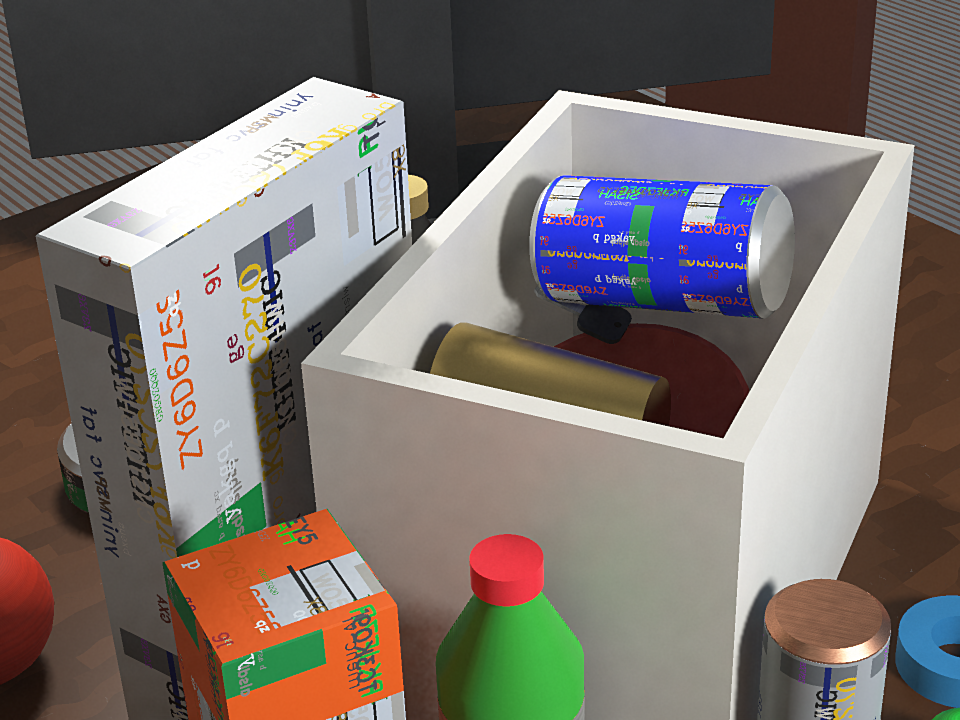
Find the depth of the box near (214, 340). (Unit: metres) 0.785
How much distance separates the camera from the key near (596, 319) in metres? 0.945
Which has the larger depth value, the monitor near (369, 45) or the bottle near (509, 643)? monitor
Estimate the real-world distance between the key near (596, 319) and the monitor near (369, 45). (Unit: metres) 0.411
What depth does the camera see the spot at (145, 183) at in metres? 0.788
Guess how far the spot at (245, 222) is from the lens. (Unit: metres) 0.779
